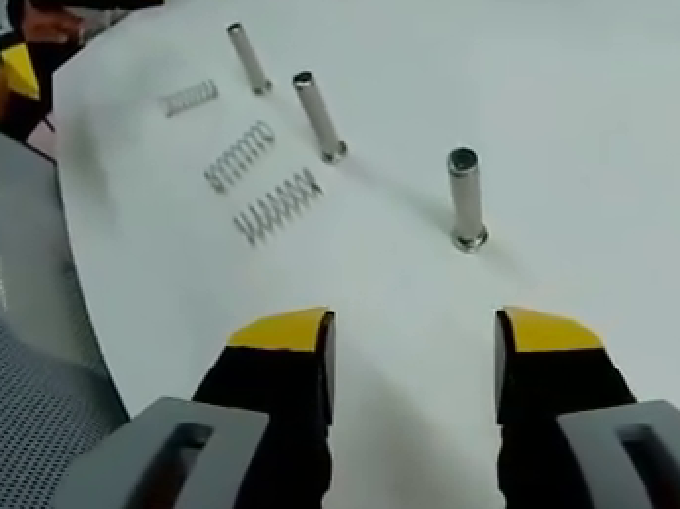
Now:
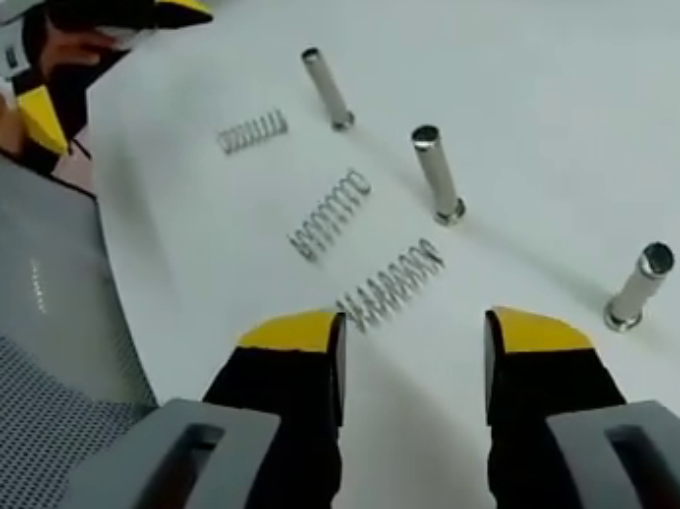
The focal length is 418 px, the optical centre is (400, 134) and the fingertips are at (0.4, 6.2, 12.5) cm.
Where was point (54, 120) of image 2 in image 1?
[33, 78]
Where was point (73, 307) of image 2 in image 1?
[33, 266]
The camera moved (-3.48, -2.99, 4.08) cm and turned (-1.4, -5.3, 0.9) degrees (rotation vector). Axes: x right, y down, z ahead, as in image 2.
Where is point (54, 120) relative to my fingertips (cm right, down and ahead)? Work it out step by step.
In image 1: (33, 78)
Lens distortion: too large to triangulate
Depth ≈ 15.8 cm
Right of the camera ≈ -17.6 cm
Down from the camera ≈ -0.7 cm
From the fingertips = (right, down, depth) - fingertips = (-17.6, -0.7, 15.8) - (0.4, 6.2, 12.5) = (-18.0, -6.9, 3.3) cm
Between the fingers? no
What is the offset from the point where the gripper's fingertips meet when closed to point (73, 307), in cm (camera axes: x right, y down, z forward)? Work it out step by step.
In image 1: (33, 266)
Lens distortion: too large to triangulate
Depth ≈ 19.5 cm
Right of the camera ≈ -21.7 cm
Down from the camera ≈ 11.5 cm
From the fingertips = (right, down, depth) - fingertips = (-21.7, 11.5, 19.5) - (0.4, 6.2, 12.5) = (-22.1, 5.3, 7.0) cm
Between the fingers? no
